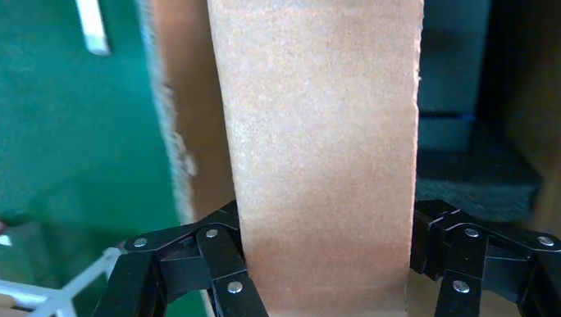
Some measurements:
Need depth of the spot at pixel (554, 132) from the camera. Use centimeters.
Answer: 29.8
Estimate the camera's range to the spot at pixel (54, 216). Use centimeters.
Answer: 125.9
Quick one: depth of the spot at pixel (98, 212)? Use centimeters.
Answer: 119.4
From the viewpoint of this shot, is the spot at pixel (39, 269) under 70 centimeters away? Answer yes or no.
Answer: no
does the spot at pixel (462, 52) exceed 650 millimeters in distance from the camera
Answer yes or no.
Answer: no
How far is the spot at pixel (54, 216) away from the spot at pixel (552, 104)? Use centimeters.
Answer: 141.4
